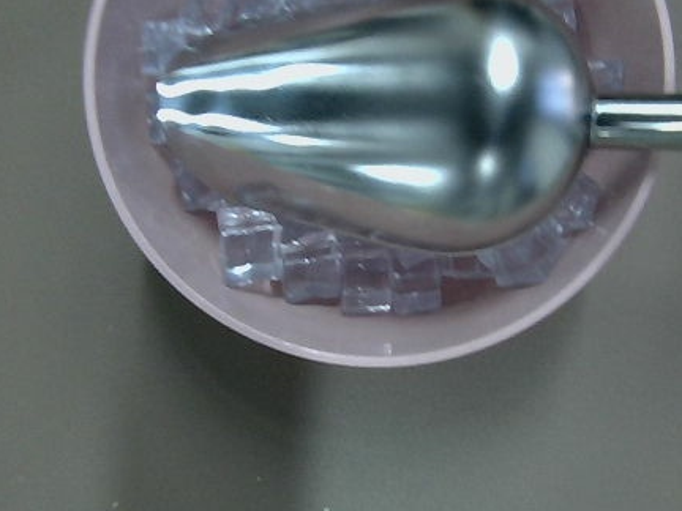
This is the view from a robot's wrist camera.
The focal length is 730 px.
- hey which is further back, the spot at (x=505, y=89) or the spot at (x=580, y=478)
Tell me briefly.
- That would be the spot at (x=580, y=478).
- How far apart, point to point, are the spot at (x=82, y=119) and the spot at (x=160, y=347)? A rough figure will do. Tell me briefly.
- Approximately 11cm.
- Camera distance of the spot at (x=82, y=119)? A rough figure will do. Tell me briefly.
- That's 35cm.
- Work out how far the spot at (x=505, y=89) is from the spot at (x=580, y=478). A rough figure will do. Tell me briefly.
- Close to 20cm.
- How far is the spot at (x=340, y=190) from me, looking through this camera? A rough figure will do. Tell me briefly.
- Around 25cm.
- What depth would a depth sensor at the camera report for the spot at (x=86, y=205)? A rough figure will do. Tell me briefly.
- It's about 35cm away.
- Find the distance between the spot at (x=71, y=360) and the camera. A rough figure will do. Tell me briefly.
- It's roughly 35cm from the lens.
